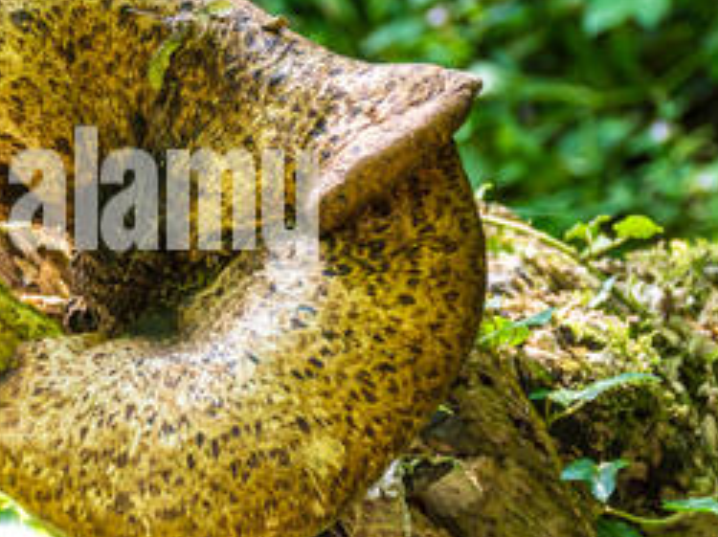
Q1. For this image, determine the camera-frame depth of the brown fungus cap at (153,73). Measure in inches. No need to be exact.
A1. Close to 23 in.

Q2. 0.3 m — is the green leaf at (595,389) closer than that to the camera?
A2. Nope

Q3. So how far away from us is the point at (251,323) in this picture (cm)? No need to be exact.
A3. I'd estimate 54 cm.

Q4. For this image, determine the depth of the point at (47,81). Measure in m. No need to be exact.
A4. Roughly 0.58 m.

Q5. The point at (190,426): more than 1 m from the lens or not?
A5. Nope

